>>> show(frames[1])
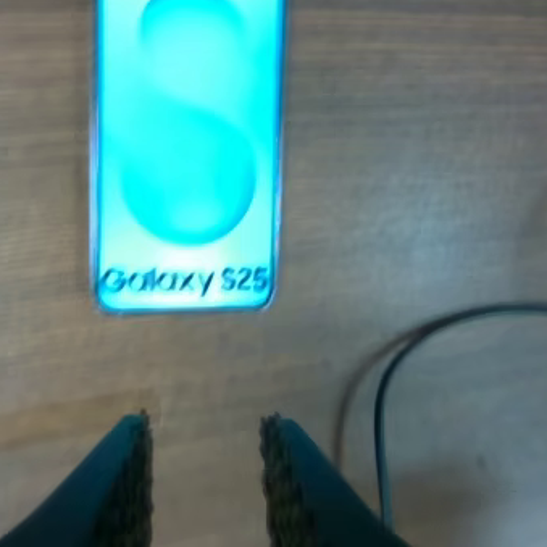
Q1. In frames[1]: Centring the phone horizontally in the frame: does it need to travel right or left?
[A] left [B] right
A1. [B] right

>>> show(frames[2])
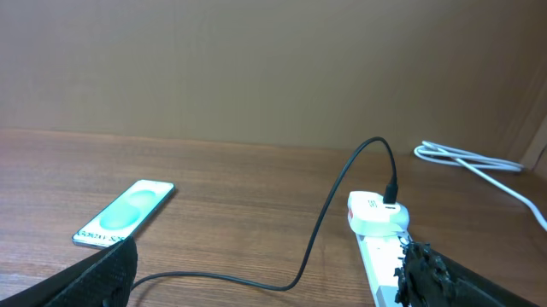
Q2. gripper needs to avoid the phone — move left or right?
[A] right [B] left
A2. [A] right

